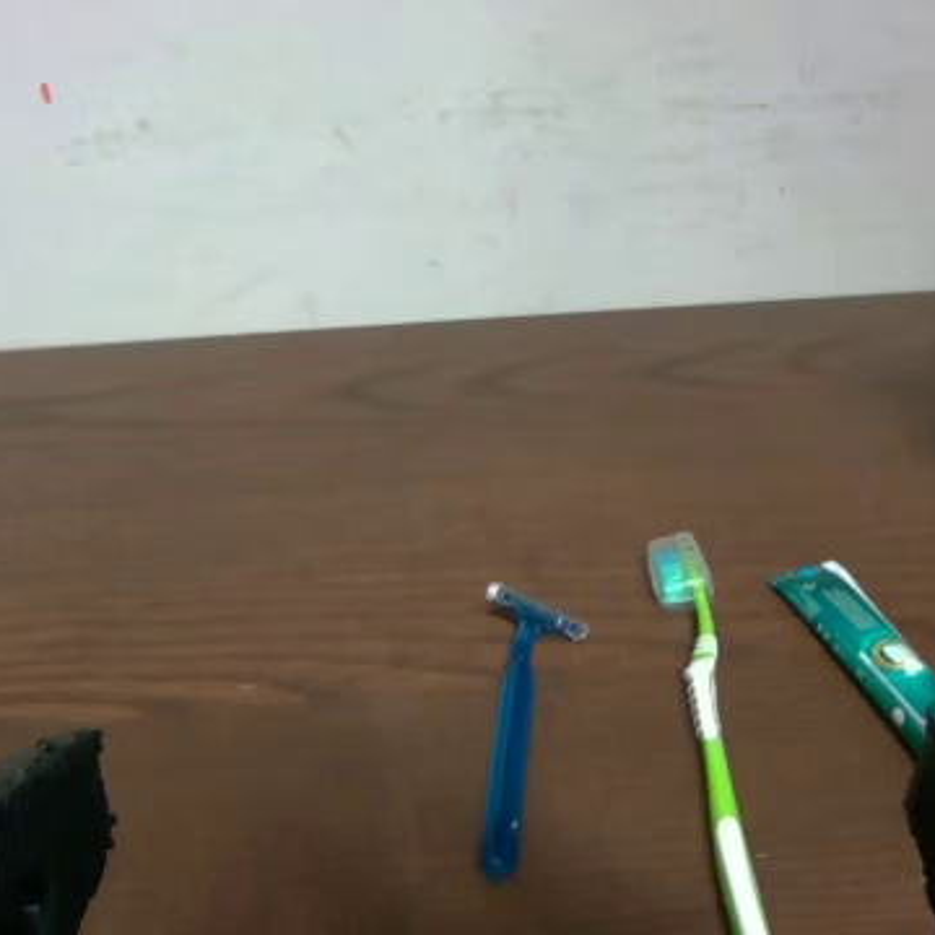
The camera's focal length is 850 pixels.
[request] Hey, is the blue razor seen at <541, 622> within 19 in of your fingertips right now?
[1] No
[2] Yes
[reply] 2
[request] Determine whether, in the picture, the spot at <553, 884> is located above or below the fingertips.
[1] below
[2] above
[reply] 1
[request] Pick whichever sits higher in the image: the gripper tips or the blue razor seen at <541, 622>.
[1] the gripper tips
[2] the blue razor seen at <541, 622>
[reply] 2
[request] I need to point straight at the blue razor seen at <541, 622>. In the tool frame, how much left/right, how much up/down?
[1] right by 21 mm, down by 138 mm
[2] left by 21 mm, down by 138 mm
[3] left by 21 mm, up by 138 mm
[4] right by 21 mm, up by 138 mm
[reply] 1
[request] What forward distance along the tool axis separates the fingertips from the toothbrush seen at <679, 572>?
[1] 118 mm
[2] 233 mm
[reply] 2
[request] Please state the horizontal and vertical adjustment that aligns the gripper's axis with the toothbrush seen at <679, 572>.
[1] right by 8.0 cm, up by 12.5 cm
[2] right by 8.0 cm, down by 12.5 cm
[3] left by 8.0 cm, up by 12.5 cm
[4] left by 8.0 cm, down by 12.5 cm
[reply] 2
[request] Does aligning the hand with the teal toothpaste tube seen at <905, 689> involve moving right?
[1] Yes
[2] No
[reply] 1
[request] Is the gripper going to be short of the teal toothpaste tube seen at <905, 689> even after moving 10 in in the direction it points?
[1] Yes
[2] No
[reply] 2
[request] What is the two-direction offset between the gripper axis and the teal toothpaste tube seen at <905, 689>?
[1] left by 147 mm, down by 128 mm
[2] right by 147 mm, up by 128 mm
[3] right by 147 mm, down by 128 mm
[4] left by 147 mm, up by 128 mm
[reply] 3
